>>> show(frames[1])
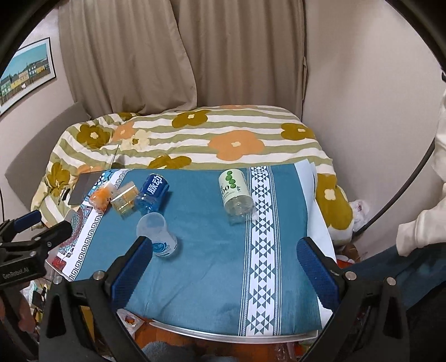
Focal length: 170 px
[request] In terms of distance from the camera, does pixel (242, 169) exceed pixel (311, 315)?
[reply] Yes.
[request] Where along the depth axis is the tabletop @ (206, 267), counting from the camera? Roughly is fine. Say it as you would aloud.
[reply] Three hundred millimetres.
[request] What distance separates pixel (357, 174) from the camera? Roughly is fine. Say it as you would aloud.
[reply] Six hundred seventy-eight millimetres.
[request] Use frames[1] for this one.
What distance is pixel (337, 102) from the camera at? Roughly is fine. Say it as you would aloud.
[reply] Seven hundred fifty-five millimetres.
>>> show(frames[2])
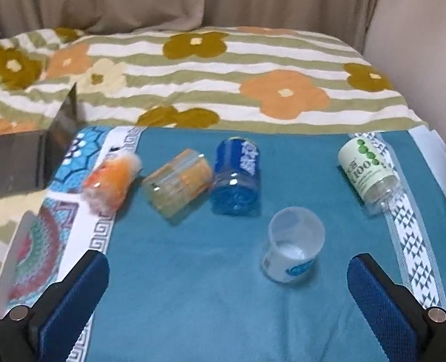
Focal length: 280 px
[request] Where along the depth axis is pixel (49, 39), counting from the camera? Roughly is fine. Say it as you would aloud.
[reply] One thousand one hundred thirty-six millimetres.
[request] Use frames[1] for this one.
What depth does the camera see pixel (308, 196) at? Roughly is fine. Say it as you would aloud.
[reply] Three hundred seventy-two millimetres.
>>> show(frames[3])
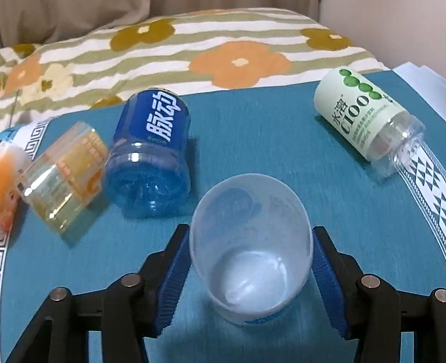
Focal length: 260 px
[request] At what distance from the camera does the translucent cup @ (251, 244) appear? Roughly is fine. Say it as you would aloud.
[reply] One hundred fifty-one millimetres.
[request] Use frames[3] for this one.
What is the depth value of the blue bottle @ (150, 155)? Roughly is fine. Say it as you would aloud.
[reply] One hundred sixty-four millimetres.
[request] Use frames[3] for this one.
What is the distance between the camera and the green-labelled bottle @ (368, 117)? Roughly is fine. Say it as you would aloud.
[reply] One hundred ninety-one millimetres.
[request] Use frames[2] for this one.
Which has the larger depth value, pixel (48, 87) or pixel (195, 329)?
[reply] Pixel (48, 87).
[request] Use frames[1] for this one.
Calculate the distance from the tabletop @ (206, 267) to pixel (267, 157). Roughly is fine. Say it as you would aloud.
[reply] Six hundred twenty-nine millimetres.
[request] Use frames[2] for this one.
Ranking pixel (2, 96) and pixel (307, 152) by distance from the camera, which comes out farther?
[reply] Pixel (2, 96).
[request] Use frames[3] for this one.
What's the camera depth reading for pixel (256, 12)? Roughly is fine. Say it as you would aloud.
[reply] Nine hundred ninety-one millimetres.
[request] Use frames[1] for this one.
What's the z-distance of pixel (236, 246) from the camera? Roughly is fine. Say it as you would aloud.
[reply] Three hundred twenty-seven millimetres.
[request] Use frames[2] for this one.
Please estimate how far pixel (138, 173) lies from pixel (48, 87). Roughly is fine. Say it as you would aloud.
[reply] Eight hundred thirty-one millimetres.
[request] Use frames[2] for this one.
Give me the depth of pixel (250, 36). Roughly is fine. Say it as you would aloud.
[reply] One thousand one hundred fourteen millimetres.
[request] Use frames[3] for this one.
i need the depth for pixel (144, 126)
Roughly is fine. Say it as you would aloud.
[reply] One hundred seventy-four millimetres.
